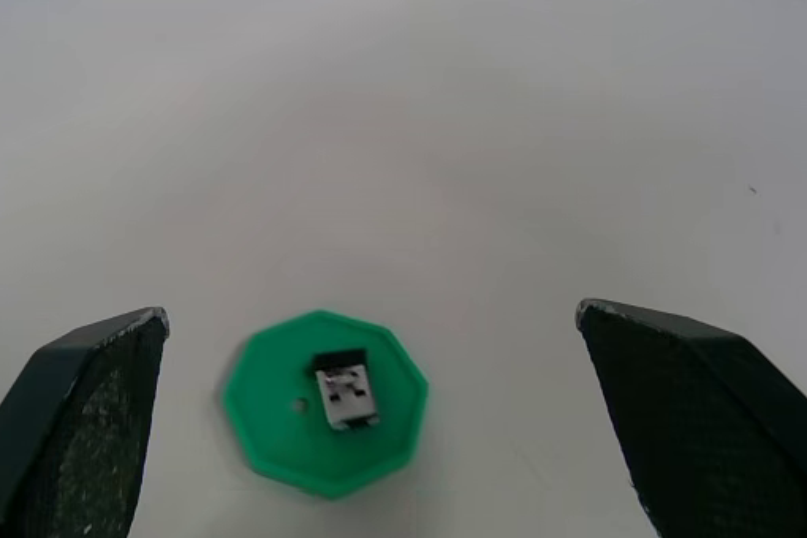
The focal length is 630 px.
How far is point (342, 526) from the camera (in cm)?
13.9
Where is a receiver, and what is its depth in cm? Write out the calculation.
Pixel: (345, 391)
Edge pixels: (337, 352), (352, 428)
Apparent size = √((352 - 337)² + (428 - 352)²) = 77 px
True size ≈ 2.0 cm
Depth = focal length · true size / apparent size = 630 · 2.0 / 77 = 16.4 cm
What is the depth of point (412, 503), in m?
0.143
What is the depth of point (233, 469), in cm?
15.1
